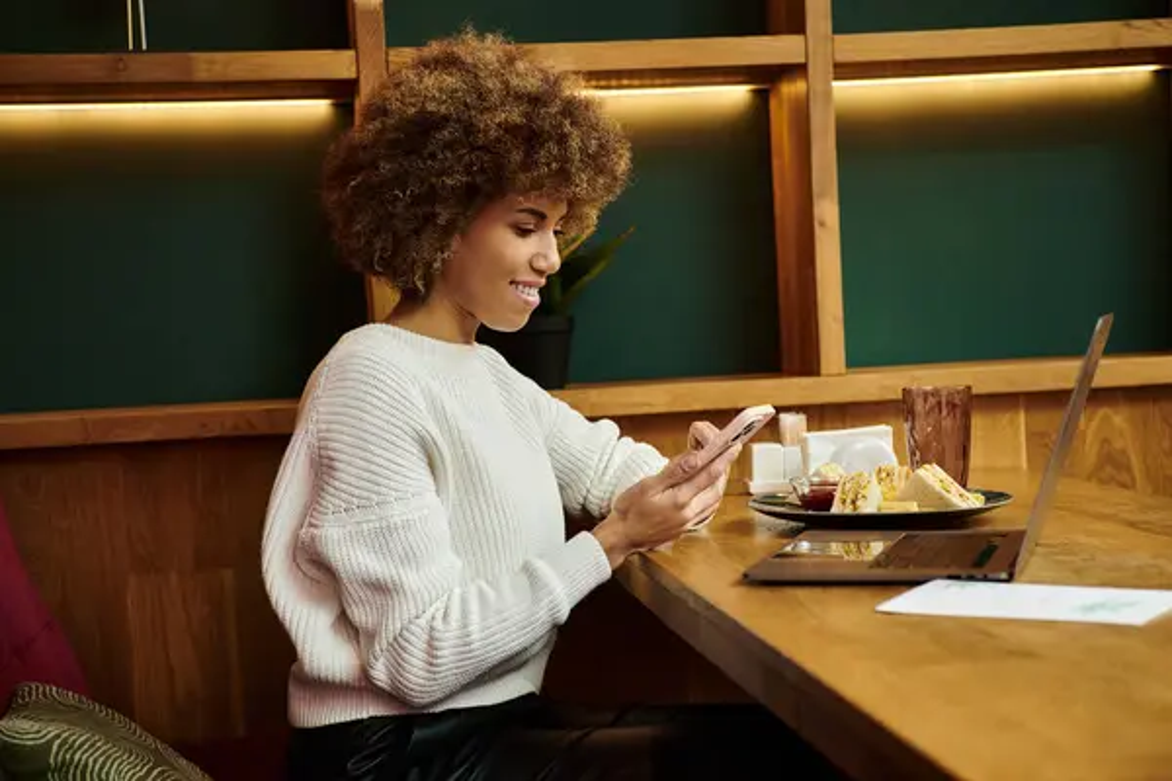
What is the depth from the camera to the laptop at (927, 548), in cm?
164.3
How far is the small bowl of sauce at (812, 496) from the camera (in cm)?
211.7
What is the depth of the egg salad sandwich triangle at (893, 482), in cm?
211.7
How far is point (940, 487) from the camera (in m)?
2.023
